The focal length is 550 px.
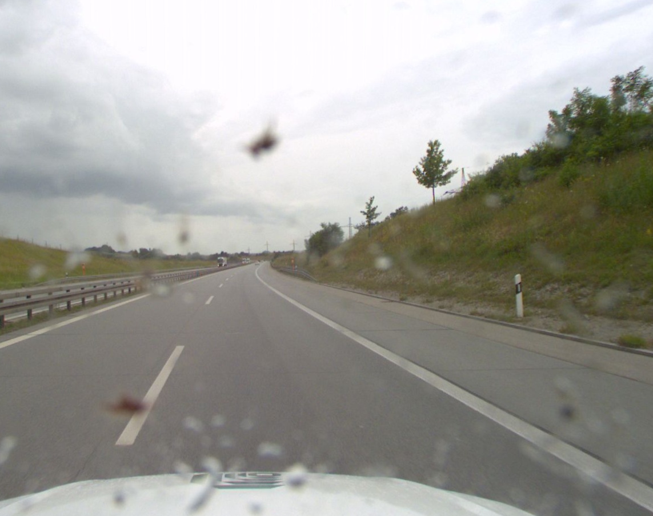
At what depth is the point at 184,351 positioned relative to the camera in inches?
384

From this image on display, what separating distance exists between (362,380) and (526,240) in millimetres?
16337

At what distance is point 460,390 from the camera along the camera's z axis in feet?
23.1

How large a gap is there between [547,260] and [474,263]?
510cm

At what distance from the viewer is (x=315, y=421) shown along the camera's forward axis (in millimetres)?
5381

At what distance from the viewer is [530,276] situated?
18.7 metres

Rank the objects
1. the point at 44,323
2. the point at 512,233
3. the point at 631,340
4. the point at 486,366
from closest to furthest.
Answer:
the point at 486,366 → the point at 631,340 → the point at 44,323 → the point at 512,233

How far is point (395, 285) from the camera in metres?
28.9

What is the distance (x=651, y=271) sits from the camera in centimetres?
1414

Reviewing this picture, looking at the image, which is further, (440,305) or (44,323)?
(440,305)

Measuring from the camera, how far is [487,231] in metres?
26.9

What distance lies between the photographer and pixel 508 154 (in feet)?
138

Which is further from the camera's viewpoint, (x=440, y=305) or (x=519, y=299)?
(x=440, y=305)

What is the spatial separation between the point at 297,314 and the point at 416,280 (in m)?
11.6

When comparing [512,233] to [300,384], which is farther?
[512,233]

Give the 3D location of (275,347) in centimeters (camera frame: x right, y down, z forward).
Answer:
(-103, 163, 1014)

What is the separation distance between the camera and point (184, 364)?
826 centimetres

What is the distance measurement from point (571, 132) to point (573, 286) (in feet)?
61.9

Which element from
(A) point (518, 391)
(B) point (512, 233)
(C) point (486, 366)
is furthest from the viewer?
(B) point (512, 233)

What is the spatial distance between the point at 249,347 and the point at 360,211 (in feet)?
185

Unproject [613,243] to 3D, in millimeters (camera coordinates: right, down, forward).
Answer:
(7737, -395, 17185)

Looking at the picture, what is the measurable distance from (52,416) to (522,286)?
51.1ft

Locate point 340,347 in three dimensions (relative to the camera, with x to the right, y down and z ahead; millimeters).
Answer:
(152, 1614, 10263)
